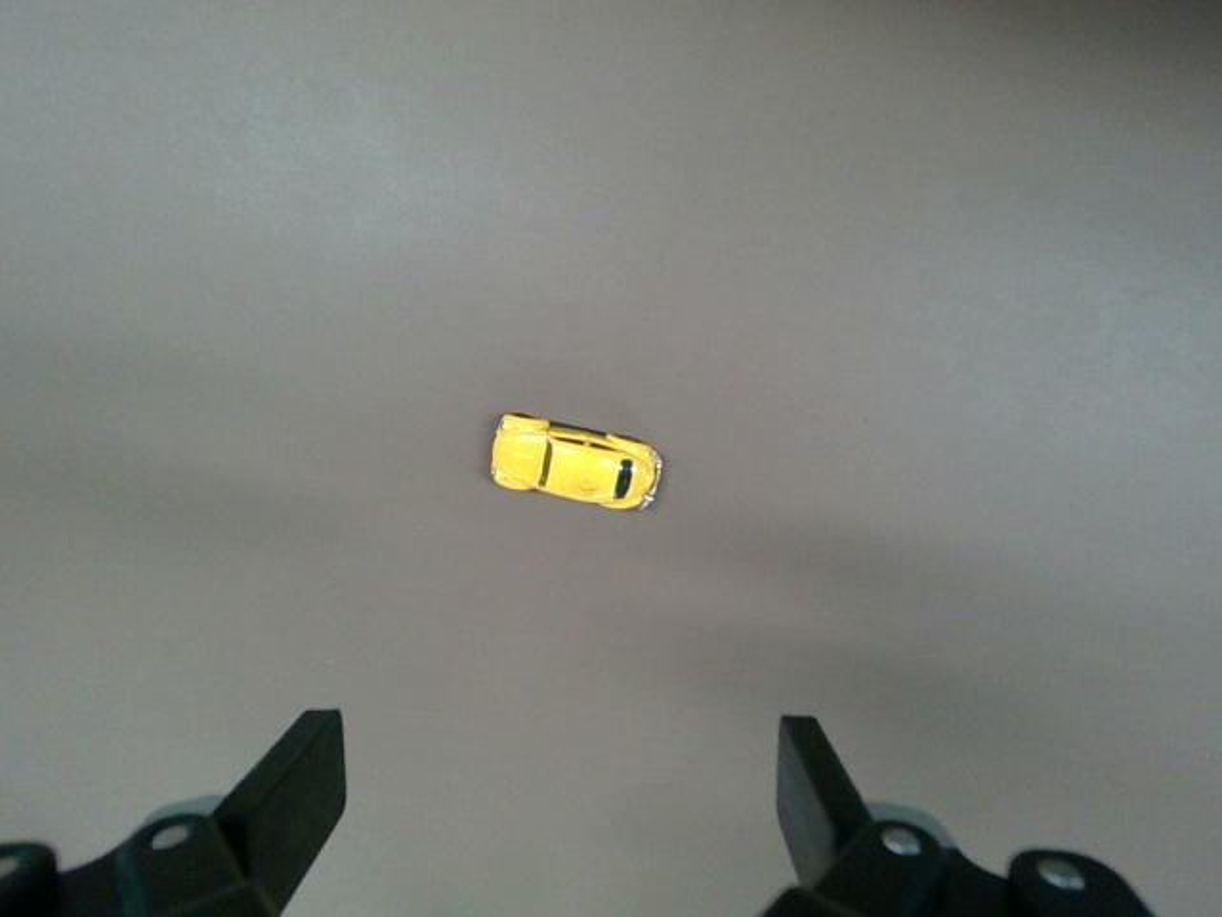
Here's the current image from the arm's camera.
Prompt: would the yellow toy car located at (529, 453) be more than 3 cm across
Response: yes

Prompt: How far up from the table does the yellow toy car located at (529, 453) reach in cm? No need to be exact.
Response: 4 cm

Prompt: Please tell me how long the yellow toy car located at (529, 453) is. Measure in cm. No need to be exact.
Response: 11 cm

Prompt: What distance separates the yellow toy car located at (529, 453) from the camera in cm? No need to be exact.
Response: 47 cm

